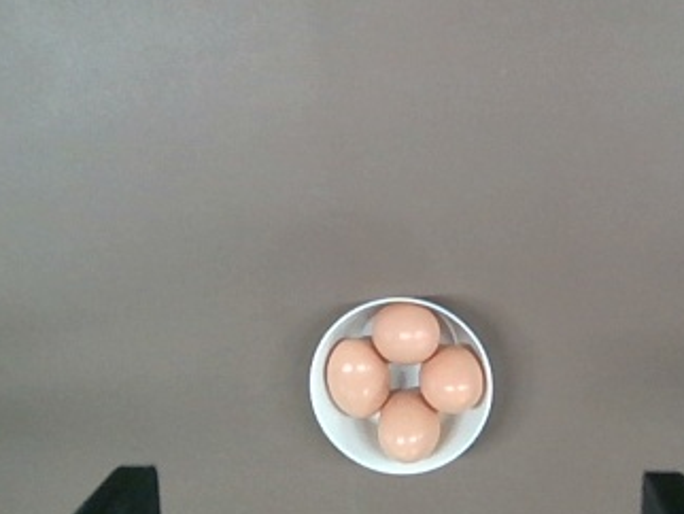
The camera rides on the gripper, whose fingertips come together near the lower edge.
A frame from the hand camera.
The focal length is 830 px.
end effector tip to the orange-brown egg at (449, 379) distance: 0.361 m
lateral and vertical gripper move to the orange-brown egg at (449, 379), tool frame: Right by 0.006 m and down by 0.100 m
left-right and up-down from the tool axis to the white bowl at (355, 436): Left by 0.056 m and down by 0.147 m
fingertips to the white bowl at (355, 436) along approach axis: 0.367 m
